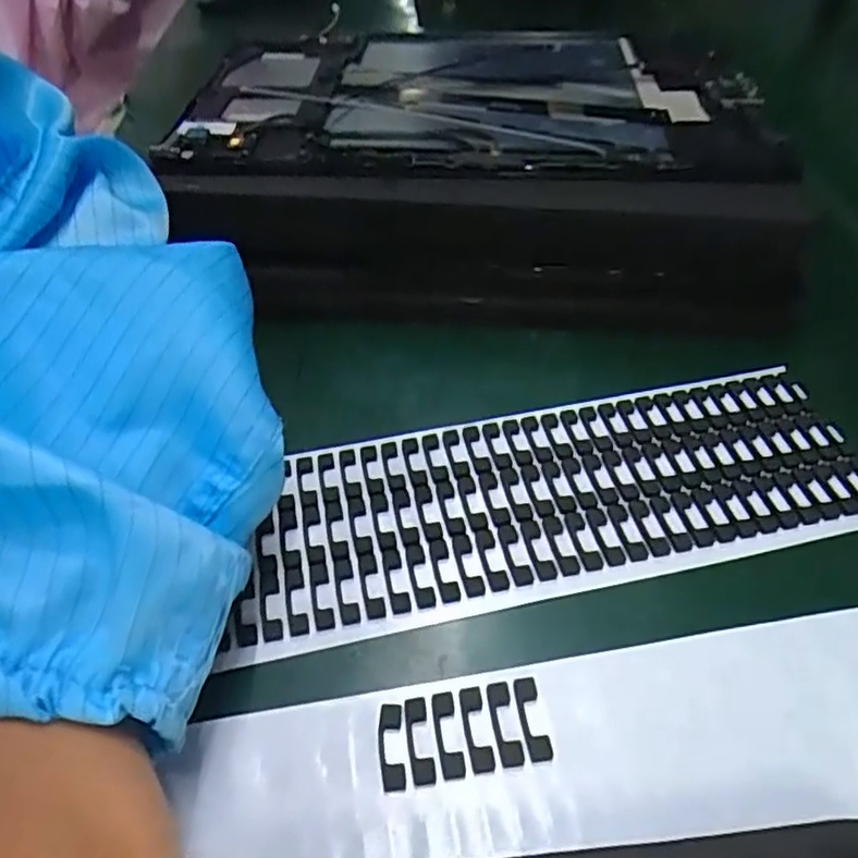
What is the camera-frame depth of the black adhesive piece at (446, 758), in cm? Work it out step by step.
Opposite edges: (440, 693), (456, 779)
True size across the line of sight ≈ 2.1 cm
Apparent size = sqrt((456 - 440)^2 + (779 - 693)^2) = 87 px
Focal length ≈ 700 px
Depth = focal length * true size / apparent size = 700 * 2.1 / 87 = 16.9 cm
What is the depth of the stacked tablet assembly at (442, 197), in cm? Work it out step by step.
Opposite edges: (149, 162), (800, 184)
True size across the line of sight ≈ 29.6 cm
Apparent size = sqrt((800 - 149)^2 + (184 - 162)^2) = 651 px
Depth = focal length * true size / apparent size = 700 * 29.6 / 651 = 31.8 cm
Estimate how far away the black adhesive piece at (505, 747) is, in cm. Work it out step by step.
Opposite edges: (494, 683), (514, 767)
True size across the line of sight ≈ 2.1 cm
Apparent size = sqrt((514 - 494)^2 + (767 - 683)^2) = 86 px
Depth = focal length * true size / apparent size = 700 * 2.1 / 86 = 17.1 cm
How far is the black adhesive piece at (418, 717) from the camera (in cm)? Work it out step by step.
Opposite edges: (412, 698), (426, 785)
True size across the line of sight ≈ 2.1 cm
Apparent size = sqrt((426 - 412)^2 + (785 - 698)^2) = 88 px
Depth = focal length * true size / apparent size = 700 * 2.1 / 88 = 16.7 cm
